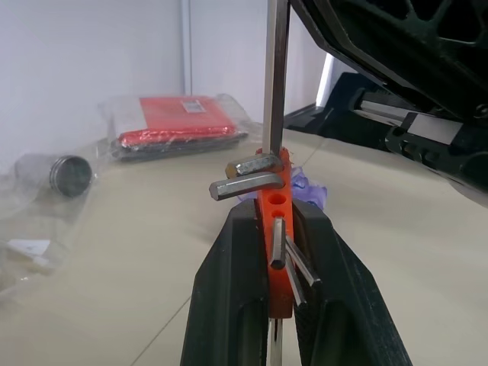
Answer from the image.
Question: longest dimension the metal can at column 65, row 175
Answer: 10.3 cm end to end.

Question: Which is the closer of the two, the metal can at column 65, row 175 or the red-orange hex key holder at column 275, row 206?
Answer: The nearer one is the red-orange hex key holder.

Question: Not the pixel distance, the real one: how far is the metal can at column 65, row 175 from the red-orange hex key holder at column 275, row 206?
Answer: That's roughly 39.1 cm.

